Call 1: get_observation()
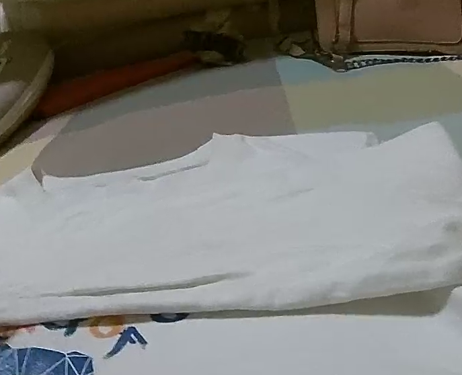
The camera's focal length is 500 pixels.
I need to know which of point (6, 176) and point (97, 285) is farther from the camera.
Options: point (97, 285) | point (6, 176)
point (6, 176)
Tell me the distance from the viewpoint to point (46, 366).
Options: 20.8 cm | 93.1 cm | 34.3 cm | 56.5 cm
20.8 cm
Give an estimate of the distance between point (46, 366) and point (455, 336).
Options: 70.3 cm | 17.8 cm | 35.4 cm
17.8 cm
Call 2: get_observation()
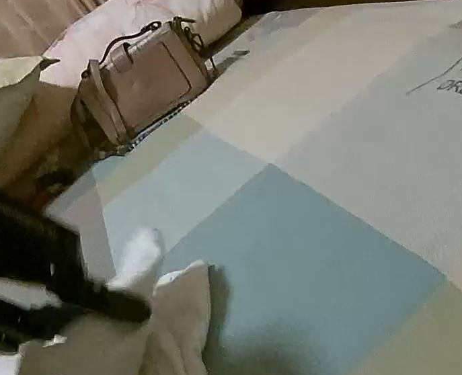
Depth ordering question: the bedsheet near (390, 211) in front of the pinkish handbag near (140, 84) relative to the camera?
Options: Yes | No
Yes
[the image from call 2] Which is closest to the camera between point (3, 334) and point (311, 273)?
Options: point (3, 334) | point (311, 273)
point (3, 334)
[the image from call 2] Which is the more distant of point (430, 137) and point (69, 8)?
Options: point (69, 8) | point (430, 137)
point (69, 8)
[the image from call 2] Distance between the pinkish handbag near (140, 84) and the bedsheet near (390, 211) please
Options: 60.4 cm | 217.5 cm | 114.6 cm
60.4 cm
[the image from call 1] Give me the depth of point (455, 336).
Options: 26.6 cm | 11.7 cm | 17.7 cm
17.7 cm
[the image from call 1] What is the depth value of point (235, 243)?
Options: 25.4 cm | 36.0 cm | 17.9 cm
25.4 cm
